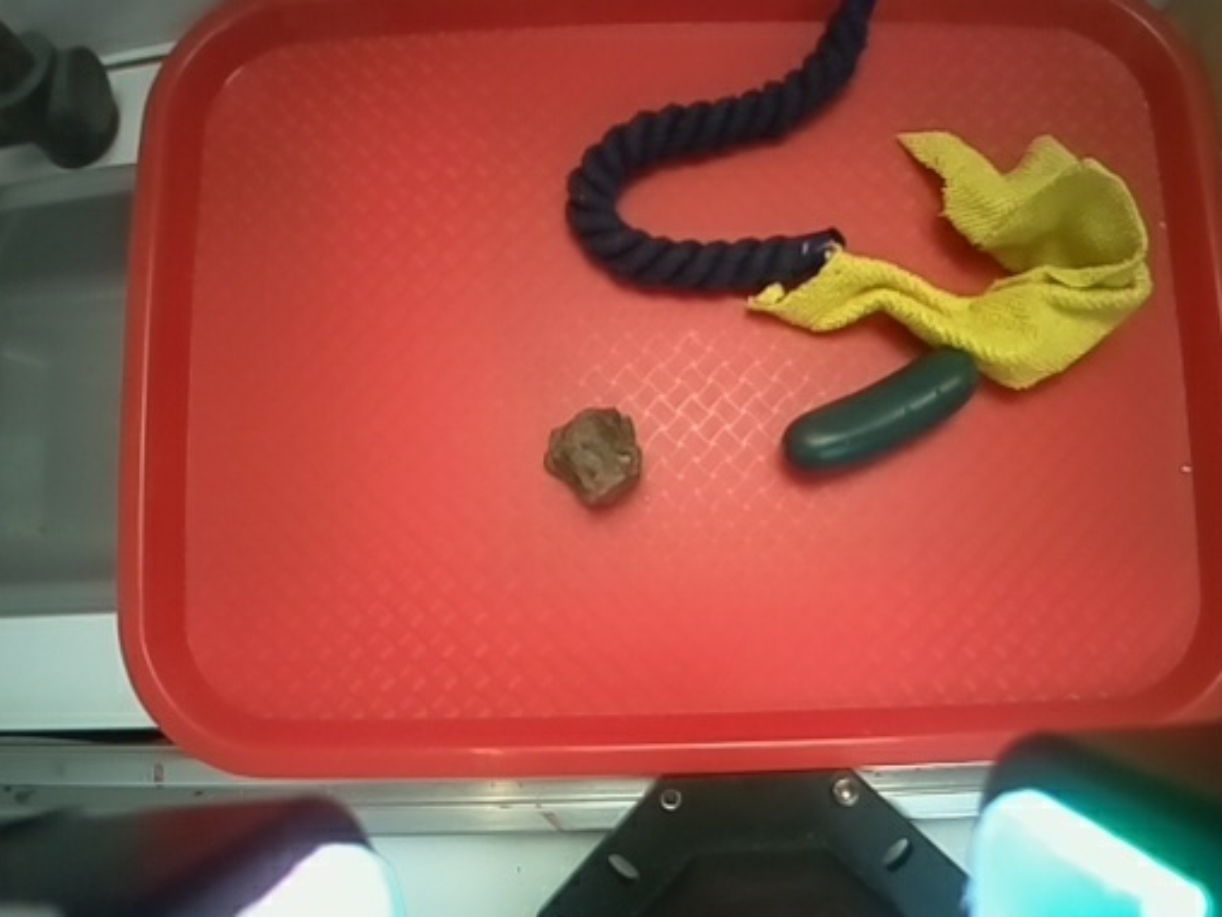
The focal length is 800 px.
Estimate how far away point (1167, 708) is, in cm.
27.6
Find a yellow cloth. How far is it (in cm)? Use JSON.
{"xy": [1023, 256], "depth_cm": 28.6}
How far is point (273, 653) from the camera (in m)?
0.286
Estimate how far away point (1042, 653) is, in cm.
28.9
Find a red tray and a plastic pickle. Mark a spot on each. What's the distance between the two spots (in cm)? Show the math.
Red tray: at (400, 658), depth ≈ 28.6 cm
Plastic pickle: at (879, 412), depth ≈ 27.3 cm
Difference in the image plane ≈ 19.1 cm
Depth difference = 28.6 - 27.3 = 1.3 cm
Distance = √(difference in the image plane² + depth difference²) = √(19.1² + 1.3²) = 19.1 cm
